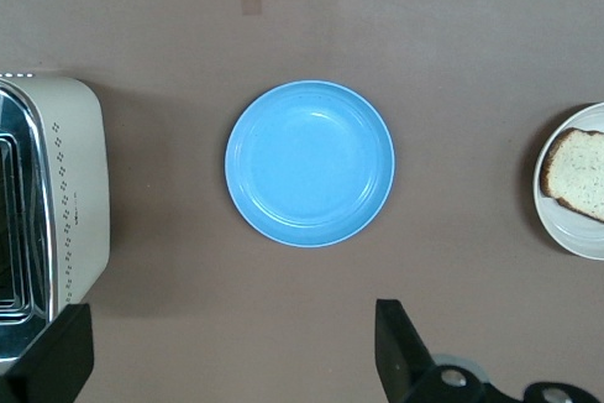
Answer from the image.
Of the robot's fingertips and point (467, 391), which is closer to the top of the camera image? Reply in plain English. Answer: The robot's fingertips are closer to the top edge than point (467, 391).
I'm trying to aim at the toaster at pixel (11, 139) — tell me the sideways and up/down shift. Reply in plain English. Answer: 7.8 inches to the left and 1.4 inches up should do it.
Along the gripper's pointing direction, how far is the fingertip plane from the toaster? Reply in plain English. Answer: Around 8.9 inches to go.
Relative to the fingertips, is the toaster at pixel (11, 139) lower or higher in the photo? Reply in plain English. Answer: The toaster at pixel (11, 139) is higher in the photo.
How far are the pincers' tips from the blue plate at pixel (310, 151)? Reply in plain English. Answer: The blue plate is 16.4 inches away.
